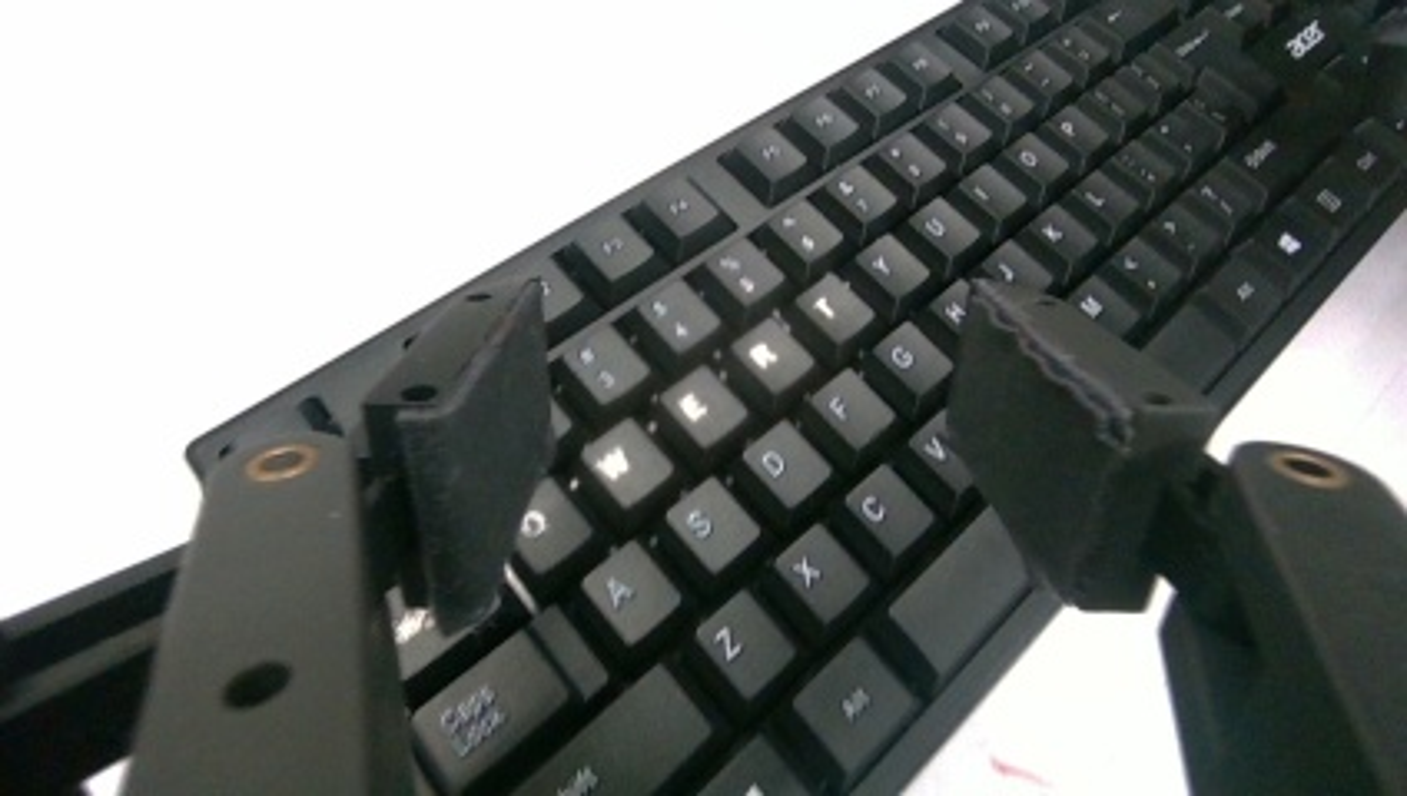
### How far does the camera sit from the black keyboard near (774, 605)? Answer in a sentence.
Looking through the camera, the black keyboard near (774, 605) is about 0.129 m away.

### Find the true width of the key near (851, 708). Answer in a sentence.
Width-wise, the key near (851, 708) comes in at 0.021 m.

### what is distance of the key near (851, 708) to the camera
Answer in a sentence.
The distance from the camera to the key near (851, 708) comes out to 0.121 m.

